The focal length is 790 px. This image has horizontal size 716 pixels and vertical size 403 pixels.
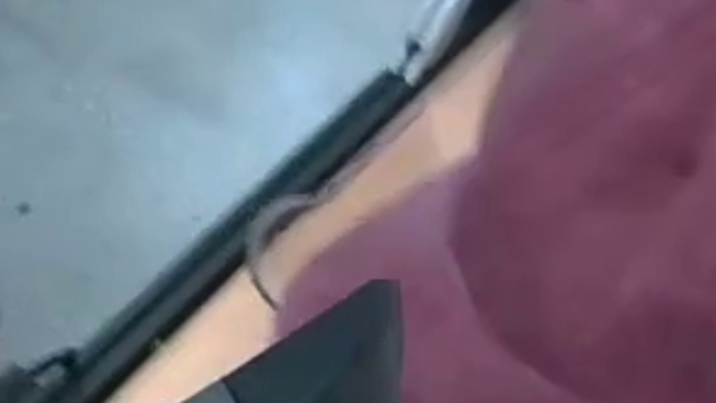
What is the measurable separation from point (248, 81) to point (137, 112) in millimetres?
221

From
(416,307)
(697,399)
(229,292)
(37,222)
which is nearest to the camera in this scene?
(697,399)

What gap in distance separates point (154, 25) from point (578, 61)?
5.358 feet

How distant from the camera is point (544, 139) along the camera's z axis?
0.22 metres

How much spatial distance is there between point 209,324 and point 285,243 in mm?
57

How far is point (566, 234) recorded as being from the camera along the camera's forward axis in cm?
21.1

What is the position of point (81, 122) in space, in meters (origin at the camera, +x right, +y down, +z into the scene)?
(-0.512, -0.150, 1.601)

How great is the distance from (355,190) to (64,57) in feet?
4.56

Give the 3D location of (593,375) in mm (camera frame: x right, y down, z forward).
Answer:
(64, 47, 206)

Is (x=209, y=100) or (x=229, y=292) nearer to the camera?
(x=229, y=292)

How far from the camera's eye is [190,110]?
5.320ft

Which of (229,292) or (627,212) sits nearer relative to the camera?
(627,212)

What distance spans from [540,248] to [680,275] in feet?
0.14

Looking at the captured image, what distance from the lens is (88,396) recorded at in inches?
15.07

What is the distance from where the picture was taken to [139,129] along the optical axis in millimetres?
1594

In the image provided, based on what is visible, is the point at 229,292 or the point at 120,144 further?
the point at 120,144

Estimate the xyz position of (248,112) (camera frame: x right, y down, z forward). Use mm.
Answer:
(-208, -176, 1622)

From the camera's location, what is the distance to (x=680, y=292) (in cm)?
18.8

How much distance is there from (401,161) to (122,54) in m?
1.35

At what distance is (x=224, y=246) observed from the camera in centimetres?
42.8

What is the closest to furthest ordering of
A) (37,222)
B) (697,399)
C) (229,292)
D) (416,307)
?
(697,399) < (416,307) < (229,292) < (37,222)

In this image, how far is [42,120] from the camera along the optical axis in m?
1.60

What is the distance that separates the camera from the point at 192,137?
5.203 feet
